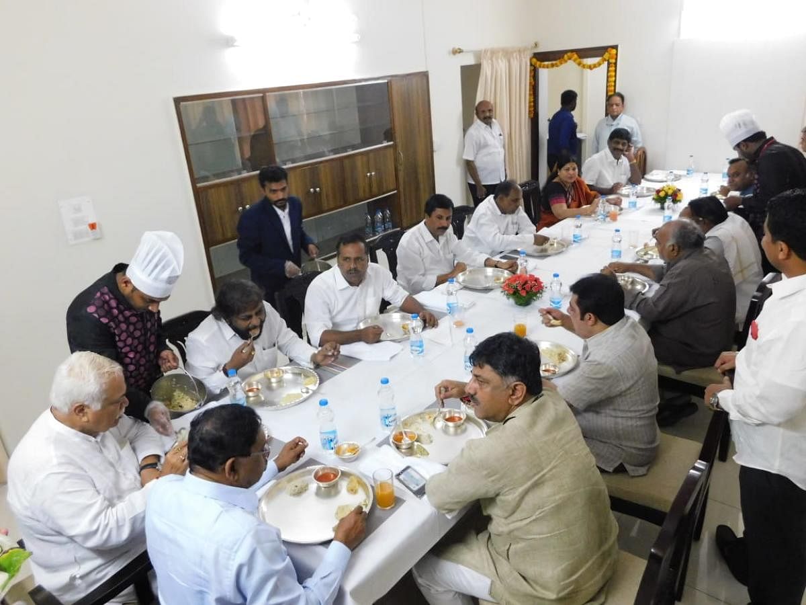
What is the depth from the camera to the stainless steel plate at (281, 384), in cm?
265.4
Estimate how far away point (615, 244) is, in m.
4.285
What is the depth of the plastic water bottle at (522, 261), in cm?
390.2
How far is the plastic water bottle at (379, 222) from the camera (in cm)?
643.8
